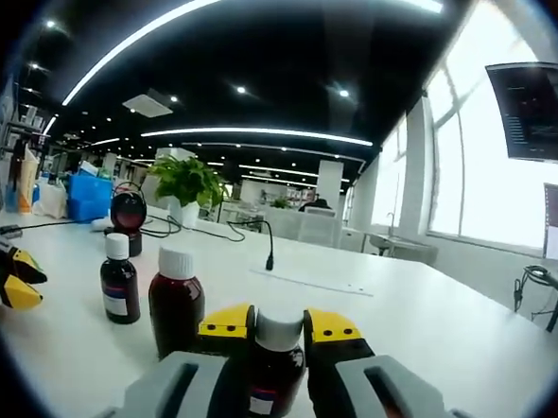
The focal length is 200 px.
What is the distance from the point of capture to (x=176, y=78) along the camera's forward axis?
2544 mm

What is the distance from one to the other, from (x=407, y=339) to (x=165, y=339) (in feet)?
1.004

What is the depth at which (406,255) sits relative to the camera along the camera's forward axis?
151.2 centimetres

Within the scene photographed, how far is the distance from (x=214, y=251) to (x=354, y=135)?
4073 millimetres

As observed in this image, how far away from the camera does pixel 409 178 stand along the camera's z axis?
2166 millimetres

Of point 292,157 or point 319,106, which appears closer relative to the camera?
point 319,106

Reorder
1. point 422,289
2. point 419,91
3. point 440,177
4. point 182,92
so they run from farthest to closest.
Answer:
point 182,92, point 419,91, point 440,177, point 422,289

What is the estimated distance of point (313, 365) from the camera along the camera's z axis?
0.198 ft

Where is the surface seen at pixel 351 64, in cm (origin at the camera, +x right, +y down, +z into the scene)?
(95.1, -195.9, 204.5)

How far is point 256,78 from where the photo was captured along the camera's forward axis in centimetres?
261.4

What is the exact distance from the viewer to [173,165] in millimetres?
761

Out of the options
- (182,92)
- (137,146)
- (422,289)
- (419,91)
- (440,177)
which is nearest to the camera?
(422,289)

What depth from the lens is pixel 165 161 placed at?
0.770 m

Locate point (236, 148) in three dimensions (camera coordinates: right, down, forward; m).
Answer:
(-1.119, -1.615, 5.041)

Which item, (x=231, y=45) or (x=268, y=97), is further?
(x=268, y=97)

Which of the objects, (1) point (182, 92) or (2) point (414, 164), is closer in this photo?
(2) point (414, 164)

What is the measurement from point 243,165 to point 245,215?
176.4 centimetres

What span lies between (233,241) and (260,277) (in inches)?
13.63

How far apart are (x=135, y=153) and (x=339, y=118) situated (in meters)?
5.736

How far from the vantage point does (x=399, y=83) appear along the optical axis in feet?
6.863

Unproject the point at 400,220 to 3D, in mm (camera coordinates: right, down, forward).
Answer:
(1600, 151, 2285)

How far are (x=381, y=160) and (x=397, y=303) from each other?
4108 mm

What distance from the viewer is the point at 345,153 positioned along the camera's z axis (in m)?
4.711
